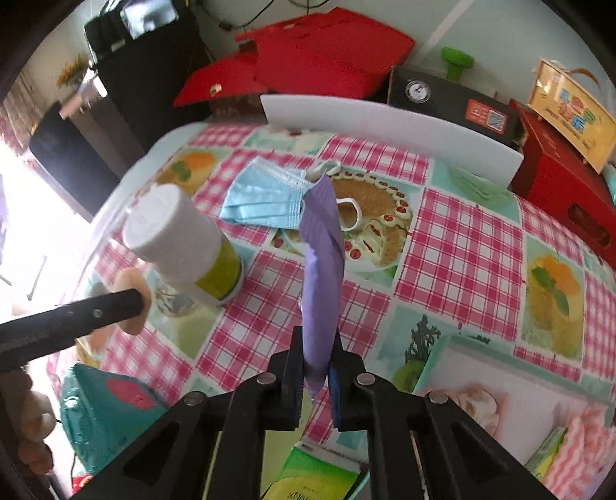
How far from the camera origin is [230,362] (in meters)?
0.172

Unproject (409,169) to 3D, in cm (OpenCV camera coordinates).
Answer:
(10.5, -11.0, 22.5)

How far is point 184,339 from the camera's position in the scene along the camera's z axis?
18.5cm

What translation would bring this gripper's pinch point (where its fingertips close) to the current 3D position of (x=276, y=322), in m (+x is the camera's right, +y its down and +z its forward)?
(-0.029, 0.004, 0.053)

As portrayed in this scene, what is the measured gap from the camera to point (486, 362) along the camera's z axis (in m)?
0.132

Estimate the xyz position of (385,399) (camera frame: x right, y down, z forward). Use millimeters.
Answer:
(22, 40, 63)

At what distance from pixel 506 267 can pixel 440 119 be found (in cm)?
19.8

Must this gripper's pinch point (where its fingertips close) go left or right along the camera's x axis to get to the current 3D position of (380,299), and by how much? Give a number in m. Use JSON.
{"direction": "right", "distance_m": 0.052}

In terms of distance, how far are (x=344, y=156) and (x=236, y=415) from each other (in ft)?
0.863

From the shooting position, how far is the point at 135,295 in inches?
4.87

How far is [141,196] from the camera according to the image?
280mm

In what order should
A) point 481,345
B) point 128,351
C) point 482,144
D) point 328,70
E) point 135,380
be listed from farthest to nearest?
1. point 328,70
2. point 482,144
3. point 128,351
4. point 135,380
5. point 481,345

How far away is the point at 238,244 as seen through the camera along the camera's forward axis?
221 mm

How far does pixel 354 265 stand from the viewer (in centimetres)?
19.2

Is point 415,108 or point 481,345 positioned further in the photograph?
point 415,108

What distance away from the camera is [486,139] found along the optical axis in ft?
0.663

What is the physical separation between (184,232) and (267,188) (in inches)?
4.56

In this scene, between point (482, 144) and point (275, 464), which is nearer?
point (275, 464)

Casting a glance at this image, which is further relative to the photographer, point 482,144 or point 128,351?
point 482,144

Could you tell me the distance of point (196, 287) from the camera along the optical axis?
15.3cm

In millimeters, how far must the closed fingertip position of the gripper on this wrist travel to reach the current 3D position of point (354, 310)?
58

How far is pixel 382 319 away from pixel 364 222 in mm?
89

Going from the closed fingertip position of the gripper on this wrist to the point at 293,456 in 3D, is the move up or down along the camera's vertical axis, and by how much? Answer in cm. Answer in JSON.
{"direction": "down", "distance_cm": 8.2}

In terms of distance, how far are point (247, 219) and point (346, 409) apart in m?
0.191

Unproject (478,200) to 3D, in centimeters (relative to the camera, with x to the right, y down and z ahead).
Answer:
(17.6, -7.5, 19.8)

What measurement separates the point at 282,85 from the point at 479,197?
0.328 metres

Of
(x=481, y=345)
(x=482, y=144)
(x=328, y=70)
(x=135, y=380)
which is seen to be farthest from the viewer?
(x=328, y=70)
